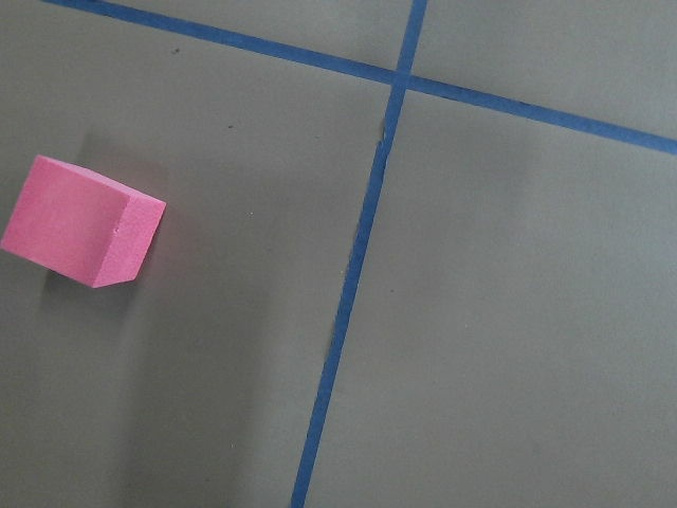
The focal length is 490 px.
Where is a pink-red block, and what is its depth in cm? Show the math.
Position in the image: (83, 222)
Edges: (61, 274), (103, 176)
Span in the image = √((103 − 61)² + (274 − 176)²) = 107 px
True span ≈ 6.3 cm
Distance = focal length × true span / span in the image = 490 × 6.3 / 107 = 28.9 cm
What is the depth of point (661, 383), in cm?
35.0
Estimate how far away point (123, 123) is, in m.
0.345
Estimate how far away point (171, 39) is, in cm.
34.3
